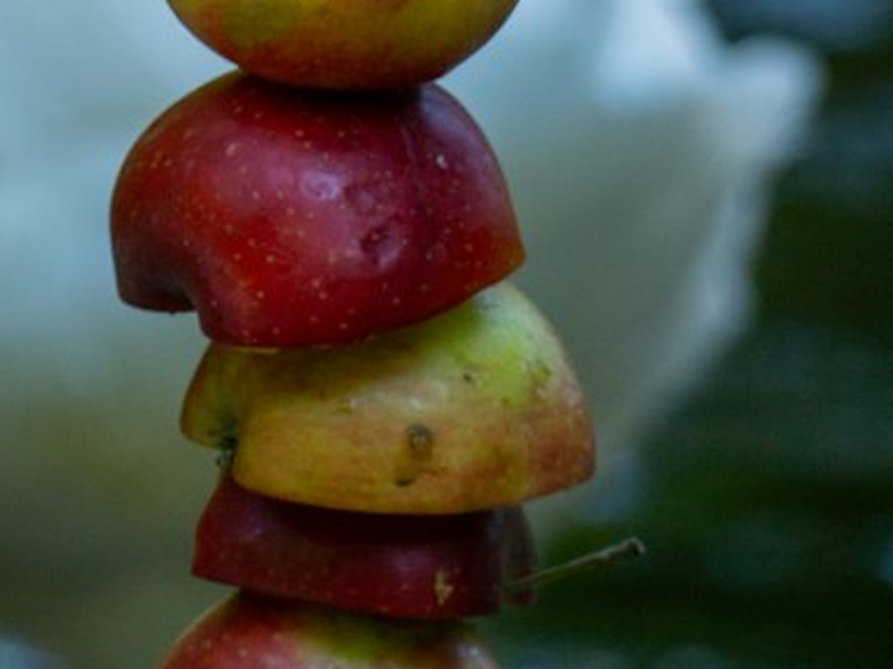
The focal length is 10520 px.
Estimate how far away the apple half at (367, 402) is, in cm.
177.9
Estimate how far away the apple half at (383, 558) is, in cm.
179.1
